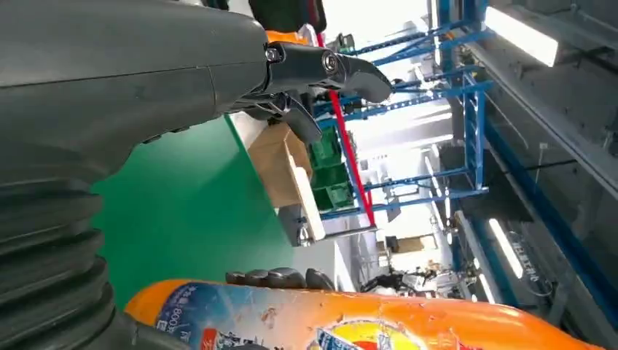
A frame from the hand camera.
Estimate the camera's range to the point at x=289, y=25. About 148.7 cm
